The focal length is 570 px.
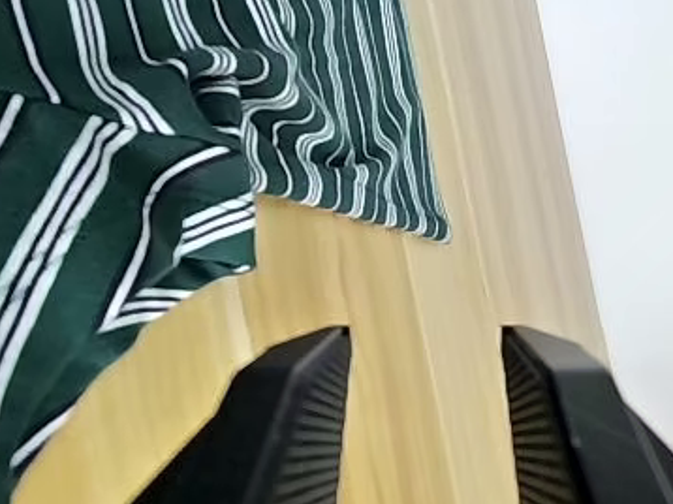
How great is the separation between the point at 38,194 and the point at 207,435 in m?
0.093

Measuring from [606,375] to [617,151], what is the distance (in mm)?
663

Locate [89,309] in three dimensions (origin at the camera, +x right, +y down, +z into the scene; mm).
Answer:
(-57, 14, 136)

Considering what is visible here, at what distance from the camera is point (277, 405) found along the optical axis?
0.069m

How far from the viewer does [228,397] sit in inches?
2.85

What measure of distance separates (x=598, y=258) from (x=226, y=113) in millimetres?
592

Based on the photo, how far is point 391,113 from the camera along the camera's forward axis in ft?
1.105

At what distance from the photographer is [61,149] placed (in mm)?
141

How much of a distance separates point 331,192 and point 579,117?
1.676ft

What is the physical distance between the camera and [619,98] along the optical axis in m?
0.650

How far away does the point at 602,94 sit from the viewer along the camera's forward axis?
658 mm

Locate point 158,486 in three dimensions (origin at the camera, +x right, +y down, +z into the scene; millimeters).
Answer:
(-20, 26, 64)

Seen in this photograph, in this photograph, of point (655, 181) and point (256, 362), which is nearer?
point (256, 362)

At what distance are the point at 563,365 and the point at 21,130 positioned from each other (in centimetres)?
12.7

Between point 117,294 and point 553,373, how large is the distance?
107 mm

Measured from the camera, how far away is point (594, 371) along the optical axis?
72 millimetres

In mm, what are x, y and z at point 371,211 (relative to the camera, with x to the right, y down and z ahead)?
(19, -21, 300)

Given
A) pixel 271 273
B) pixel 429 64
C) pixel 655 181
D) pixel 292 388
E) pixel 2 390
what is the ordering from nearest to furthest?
pixel 292 388 → pixel 2 390 → pixel 271 273 → pixel 429 64 → pixel 655 181

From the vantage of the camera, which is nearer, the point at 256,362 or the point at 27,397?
the point at 256,362

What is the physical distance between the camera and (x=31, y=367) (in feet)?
0.410

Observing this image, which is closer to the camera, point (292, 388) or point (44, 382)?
point (292, 388)

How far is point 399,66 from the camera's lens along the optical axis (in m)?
0.359

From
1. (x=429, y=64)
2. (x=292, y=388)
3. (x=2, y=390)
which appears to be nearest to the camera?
(x=292, y=388)
